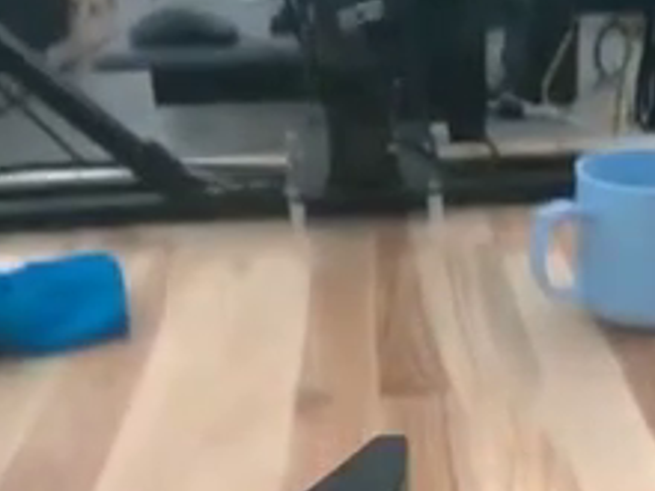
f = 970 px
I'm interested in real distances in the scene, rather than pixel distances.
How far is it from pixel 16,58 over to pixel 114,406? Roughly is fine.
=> Approx. 34cm
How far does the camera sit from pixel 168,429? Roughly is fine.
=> Approx. 50cm
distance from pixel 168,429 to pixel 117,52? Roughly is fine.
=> Approx. 72cm
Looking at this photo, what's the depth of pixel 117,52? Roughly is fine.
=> Approx. 113cm
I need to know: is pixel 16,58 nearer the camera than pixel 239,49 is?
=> Yes
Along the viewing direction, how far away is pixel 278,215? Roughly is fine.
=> Approx. 79cm
